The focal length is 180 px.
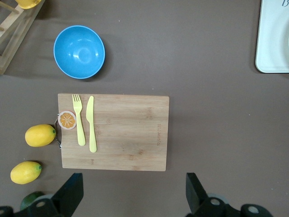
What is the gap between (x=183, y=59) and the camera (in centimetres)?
51.2

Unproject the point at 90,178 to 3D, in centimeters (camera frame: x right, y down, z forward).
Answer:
(-18.3, 22.6, 57.9)

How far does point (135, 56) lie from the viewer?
512 millimetres

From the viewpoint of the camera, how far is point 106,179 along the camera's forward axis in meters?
0.580

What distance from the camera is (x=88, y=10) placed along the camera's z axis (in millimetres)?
491

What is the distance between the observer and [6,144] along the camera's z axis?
56.2 cm

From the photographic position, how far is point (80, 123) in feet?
1.735

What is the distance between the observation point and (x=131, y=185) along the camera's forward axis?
58.2 centimetres

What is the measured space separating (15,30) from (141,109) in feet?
1.357

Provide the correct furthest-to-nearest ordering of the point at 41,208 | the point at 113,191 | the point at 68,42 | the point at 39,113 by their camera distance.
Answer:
the point at 113,191 → the point at 39,113 → the point at 68,42 → the point at 41,208

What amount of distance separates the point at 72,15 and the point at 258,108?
61.8 cm

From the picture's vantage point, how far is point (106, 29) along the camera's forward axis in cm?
50.0

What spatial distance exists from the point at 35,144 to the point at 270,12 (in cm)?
77.0

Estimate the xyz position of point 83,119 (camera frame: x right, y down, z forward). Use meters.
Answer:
(-0.191, 0.026, 0.528)

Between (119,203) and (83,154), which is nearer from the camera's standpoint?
(83,154)

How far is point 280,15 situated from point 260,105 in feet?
0.837

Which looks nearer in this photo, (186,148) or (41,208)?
(41,208)
